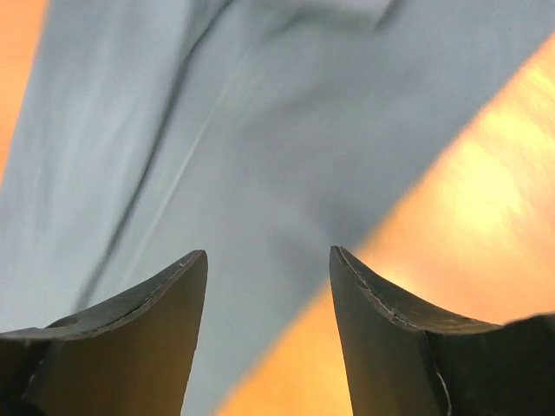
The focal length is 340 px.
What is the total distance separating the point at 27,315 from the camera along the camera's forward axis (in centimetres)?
31.6

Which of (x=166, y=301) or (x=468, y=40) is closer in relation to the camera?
(x=166, y=301)

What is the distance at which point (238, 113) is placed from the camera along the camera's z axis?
0.20 metres

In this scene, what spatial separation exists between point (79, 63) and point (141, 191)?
0.09 m

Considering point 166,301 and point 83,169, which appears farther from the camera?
point 83,169

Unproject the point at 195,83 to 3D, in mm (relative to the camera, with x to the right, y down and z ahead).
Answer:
(-49, -74, 200)

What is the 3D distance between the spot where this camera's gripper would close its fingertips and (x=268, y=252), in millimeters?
67

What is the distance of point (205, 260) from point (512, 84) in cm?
15.8

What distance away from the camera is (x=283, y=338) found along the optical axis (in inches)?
9.11

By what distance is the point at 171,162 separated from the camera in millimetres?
220

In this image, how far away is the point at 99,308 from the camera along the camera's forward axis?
0.09m

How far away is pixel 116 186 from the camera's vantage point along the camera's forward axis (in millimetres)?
239

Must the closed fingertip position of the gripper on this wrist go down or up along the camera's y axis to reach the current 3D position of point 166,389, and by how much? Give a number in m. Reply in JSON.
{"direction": "down", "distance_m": 0.031}

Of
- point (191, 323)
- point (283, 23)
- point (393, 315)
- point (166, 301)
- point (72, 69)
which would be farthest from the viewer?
point (72, 69)

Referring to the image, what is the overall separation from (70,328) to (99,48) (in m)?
0.20

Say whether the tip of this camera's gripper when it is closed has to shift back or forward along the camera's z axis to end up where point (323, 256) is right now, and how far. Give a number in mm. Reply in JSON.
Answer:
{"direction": "forward", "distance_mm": 55}

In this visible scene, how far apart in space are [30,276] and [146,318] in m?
0.29

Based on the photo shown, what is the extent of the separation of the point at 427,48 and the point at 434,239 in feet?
0.31

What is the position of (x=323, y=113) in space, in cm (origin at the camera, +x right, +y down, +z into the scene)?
(2.4, -5.2, 18.2)

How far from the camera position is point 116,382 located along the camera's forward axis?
6.8cm

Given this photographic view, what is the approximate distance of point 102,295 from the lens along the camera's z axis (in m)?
0.28

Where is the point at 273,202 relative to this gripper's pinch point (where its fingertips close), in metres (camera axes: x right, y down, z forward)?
(0.002, -0.024, 0.056)

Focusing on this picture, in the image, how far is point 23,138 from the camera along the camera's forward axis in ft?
0.84

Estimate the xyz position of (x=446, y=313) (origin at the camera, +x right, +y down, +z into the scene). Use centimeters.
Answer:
(3.9, 2.4, 7.9)

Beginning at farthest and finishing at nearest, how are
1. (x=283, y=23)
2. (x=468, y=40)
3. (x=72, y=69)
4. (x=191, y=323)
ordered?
(x=72, y=69) → (x=283, y=23) → (x=468, y=40) → (x=191, y=323)

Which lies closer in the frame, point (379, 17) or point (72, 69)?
point (379, 17)

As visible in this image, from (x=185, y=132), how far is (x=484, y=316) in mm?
202
